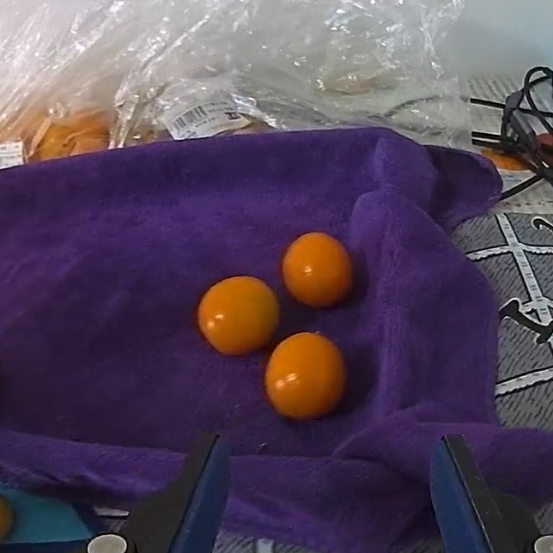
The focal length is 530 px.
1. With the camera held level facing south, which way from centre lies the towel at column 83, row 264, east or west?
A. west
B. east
B
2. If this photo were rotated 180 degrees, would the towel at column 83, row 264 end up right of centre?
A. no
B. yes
B
